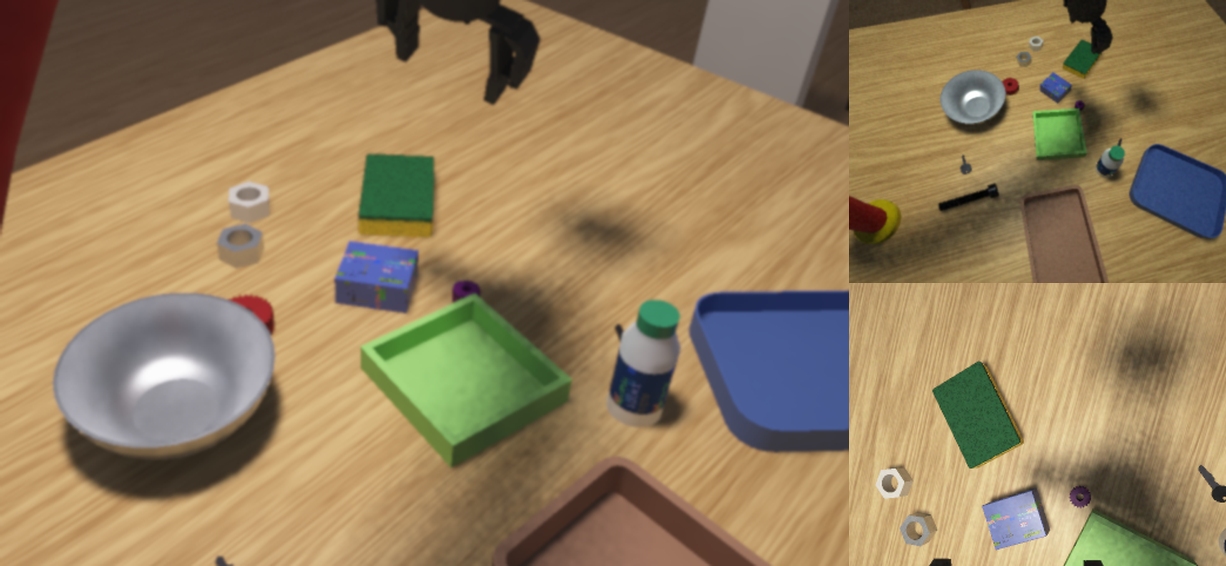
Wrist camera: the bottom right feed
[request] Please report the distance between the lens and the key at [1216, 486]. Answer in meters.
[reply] roughly 0.336 meters
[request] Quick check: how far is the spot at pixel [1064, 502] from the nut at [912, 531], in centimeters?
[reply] roughly 21.1 centimeters
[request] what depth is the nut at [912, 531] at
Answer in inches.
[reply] roughly 15.3 inches
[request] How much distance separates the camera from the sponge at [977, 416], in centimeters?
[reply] roughly 37.0 centimeters
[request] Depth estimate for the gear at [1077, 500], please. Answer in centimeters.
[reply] roughly 34.9 centimeters
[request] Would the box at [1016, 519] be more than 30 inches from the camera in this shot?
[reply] no
